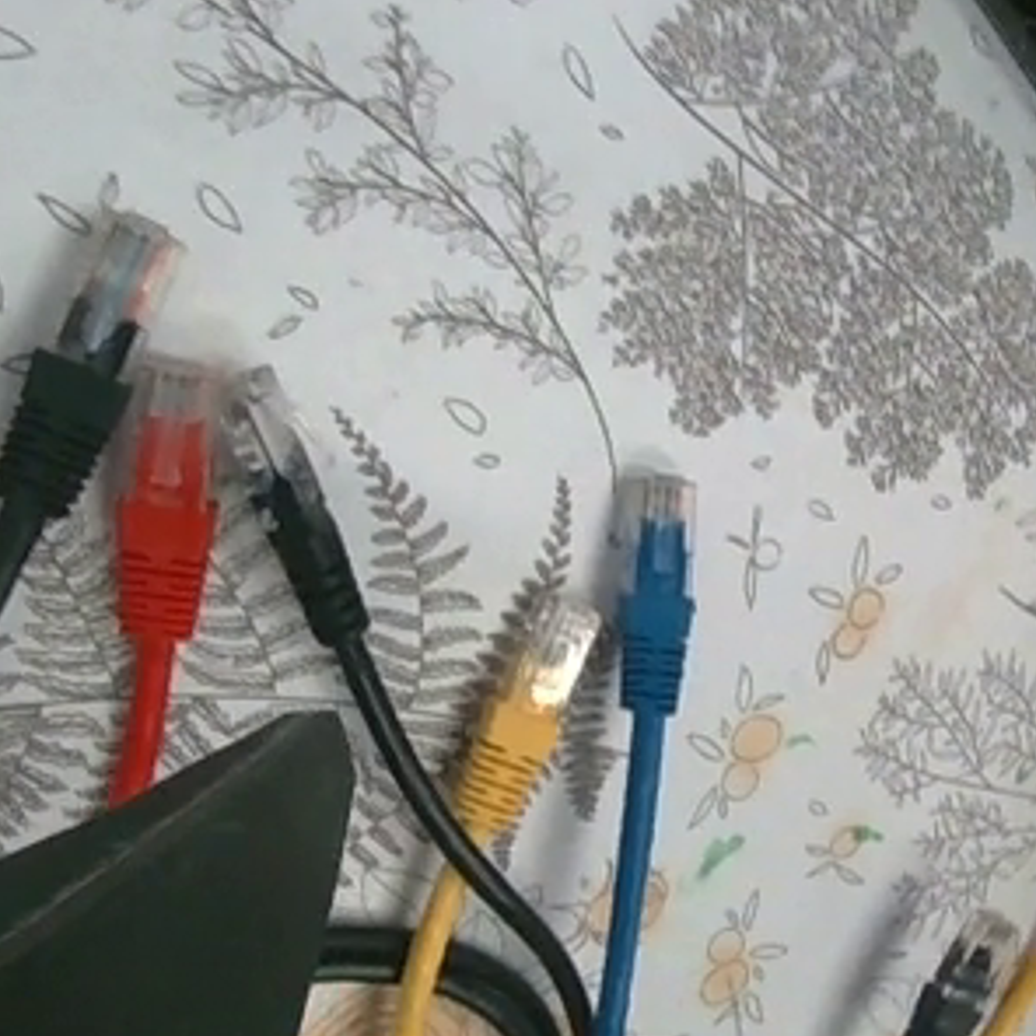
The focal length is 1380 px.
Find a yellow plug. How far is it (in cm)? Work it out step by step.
Position in the image: (516, 736)
Opposite edges: (468, 831), (583, 602)
Apparent span = sqrt((583 - 468)**2 + (831 - 602)**2) = 256 px
Real span ~ 4.6 cm
Depth = focal length * real span / apparent span = 1380 * 4.6 / 256 = 24.8 cm
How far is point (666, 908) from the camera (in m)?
0.294
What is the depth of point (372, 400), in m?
0.223
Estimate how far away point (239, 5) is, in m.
0.193
